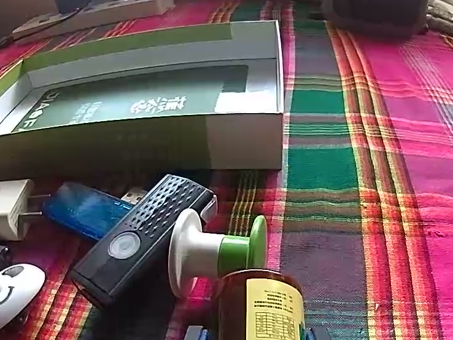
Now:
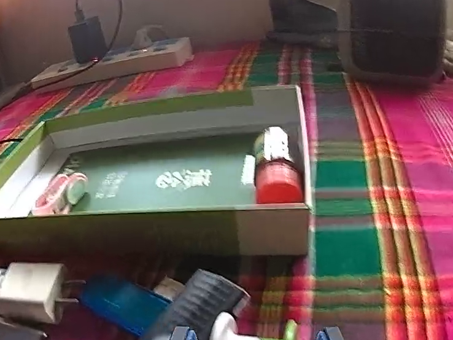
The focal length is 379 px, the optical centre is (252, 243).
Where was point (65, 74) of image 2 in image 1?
[47, 24]
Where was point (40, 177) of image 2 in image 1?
[15, 112]
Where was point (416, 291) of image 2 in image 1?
[394, 206]
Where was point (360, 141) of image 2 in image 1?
[338, 76]
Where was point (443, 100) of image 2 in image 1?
[425, 49]
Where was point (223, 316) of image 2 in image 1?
[186, 211]
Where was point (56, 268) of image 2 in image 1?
[23, 183]
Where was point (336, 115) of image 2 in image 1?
[315, 55]
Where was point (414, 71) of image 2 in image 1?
[396, 20]
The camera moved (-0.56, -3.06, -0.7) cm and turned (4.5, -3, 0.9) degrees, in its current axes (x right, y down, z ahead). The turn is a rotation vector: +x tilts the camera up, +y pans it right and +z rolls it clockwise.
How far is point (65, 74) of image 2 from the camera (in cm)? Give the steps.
Same point in image 1: (47, 24)
Lens distortion: too large to triangulate
Depth by eye ≈ 48.4 cm
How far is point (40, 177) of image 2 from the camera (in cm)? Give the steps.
Same point in image 1: (15, 112)
Lens distortion: too large to triangulate
Depth by eye ≈ 30.2 cm
